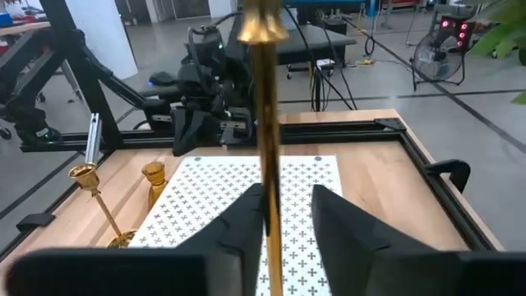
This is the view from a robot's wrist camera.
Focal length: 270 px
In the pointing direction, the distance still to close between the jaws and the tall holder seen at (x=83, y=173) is 22 cm.
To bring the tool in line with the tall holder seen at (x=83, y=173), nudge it left.
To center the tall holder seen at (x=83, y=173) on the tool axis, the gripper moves 25 cm left and 10 cm down.
